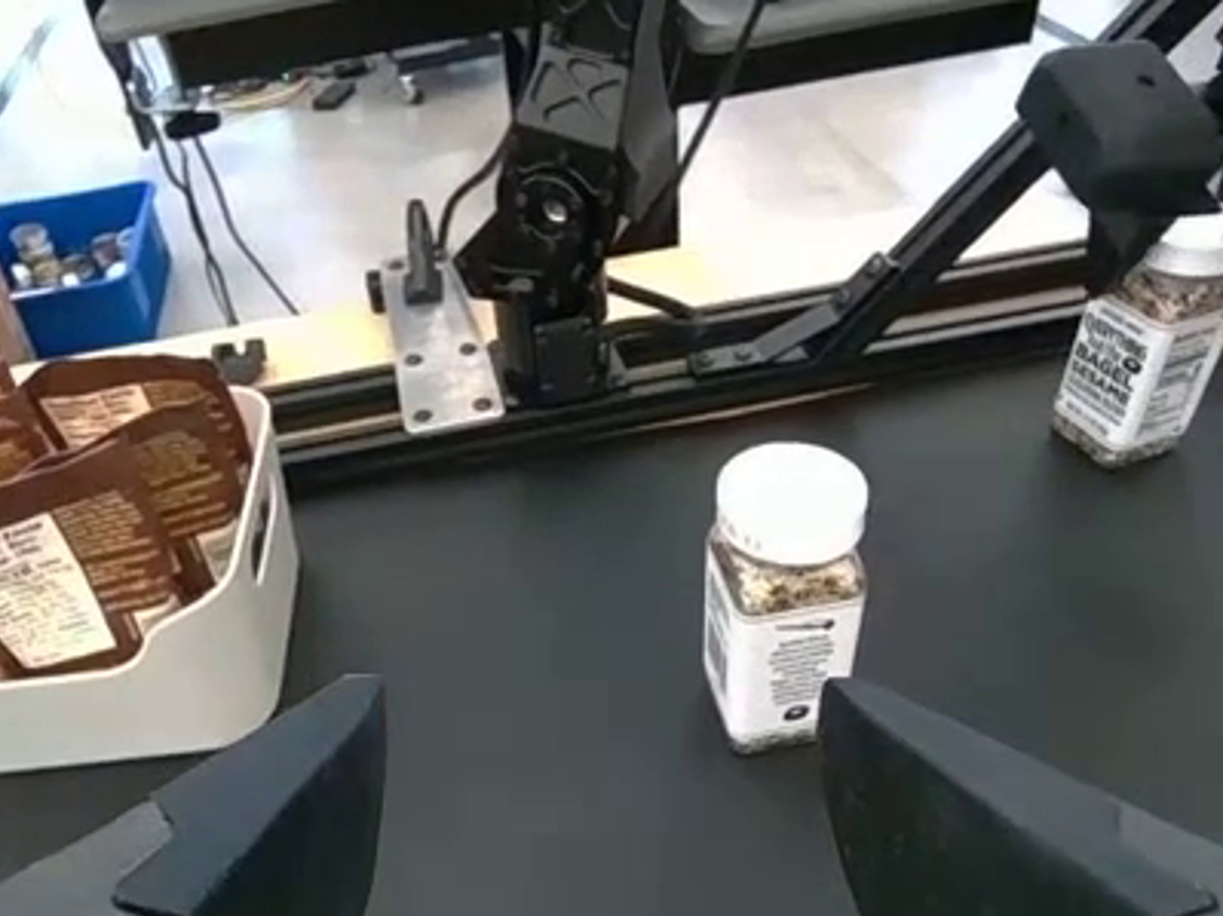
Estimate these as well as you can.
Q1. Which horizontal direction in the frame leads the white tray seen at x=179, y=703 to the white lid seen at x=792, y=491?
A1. right

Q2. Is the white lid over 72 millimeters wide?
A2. no

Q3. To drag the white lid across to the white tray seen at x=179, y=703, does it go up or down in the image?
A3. down

